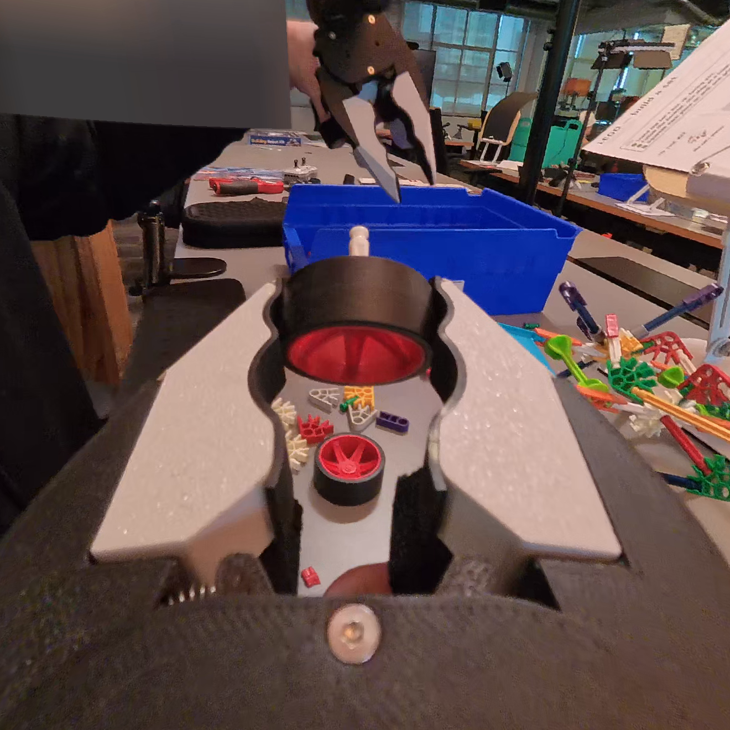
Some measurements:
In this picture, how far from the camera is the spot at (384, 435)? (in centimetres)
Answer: Around 32.2 cm.
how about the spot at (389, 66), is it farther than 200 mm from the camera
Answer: Yes.
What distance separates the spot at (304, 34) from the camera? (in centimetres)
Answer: Around 38.3 cm.
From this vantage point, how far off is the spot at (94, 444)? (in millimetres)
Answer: Around 78 mm.
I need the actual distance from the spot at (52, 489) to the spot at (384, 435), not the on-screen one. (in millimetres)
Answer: Around 260 mm.
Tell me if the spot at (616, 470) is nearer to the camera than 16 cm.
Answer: Yes.
